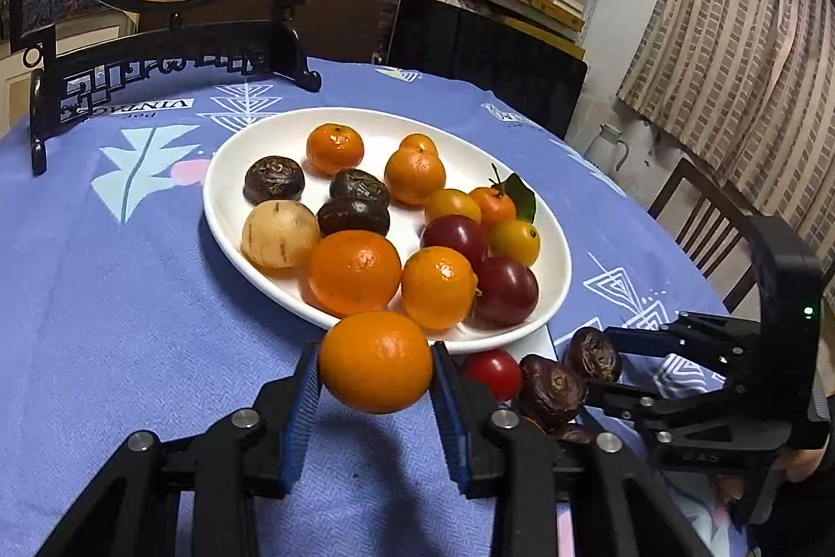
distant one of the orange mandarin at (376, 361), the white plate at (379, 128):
white plate
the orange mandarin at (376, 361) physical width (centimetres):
3.6
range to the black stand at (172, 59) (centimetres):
33.2
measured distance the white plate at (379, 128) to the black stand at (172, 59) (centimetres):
28.5
